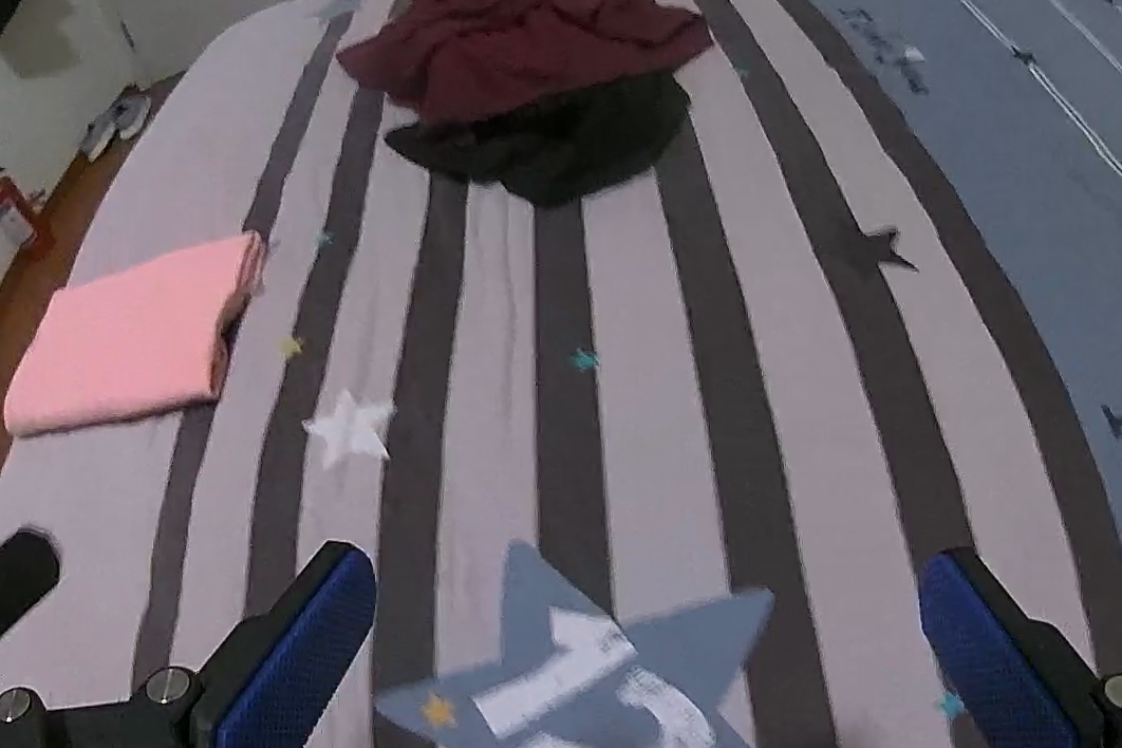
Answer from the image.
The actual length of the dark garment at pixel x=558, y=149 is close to 9 inches.
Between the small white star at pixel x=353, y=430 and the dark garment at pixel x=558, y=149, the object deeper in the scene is the dark garment.
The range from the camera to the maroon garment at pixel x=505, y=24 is 23 inches.
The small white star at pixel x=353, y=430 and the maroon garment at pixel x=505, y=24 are 17 inches apart.
